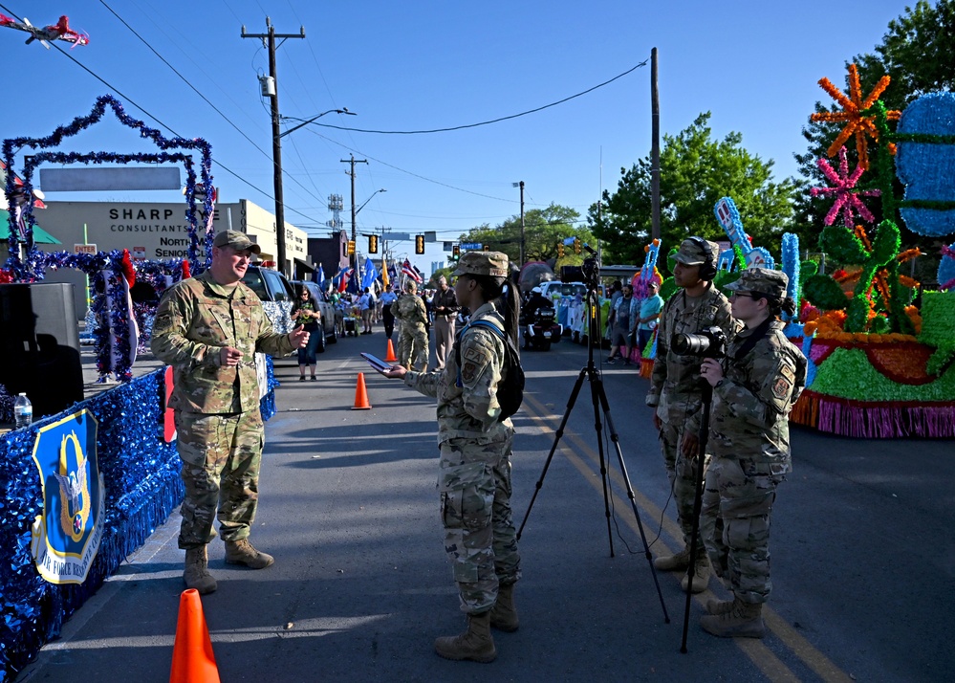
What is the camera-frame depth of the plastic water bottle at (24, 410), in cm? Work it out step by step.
Edge pixels: (22, 392), (23, 427)
Actual span across the line of sight ≈ 20.7 cm
Apparent span = √((23 − 22)² + (427 − 392)²) = 35 px
Focal length ≈ 720 px
Distance from the camera = focal length × actual span ÷ apparent span = 720 × 20.7 ÷ 35 = 425.8 cm
